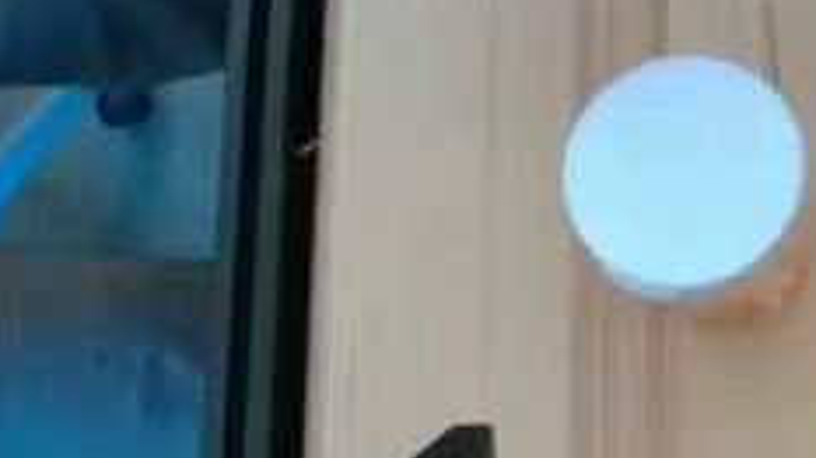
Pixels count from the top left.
how wide the white cap near (681, 166) is, in millimeters? Just the number. Answer: 45
What's the distance from my viewpoint to the white cap near (681, 166), in millimeters? Just the number. Answer: 213
